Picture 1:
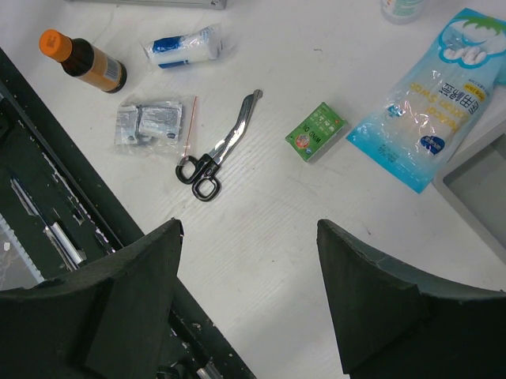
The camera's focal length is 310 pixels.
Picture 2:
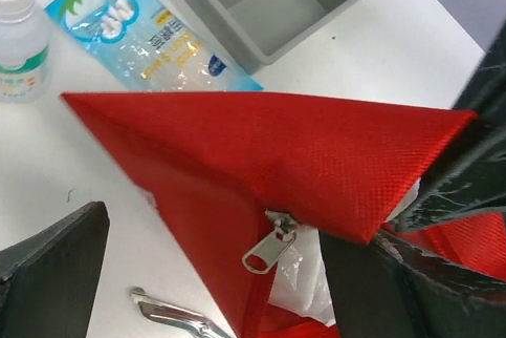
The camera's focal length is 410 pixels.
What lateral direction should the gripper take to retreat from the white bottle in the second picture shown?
Right.

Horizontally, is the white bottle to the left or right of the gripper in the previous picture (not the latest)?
Right.

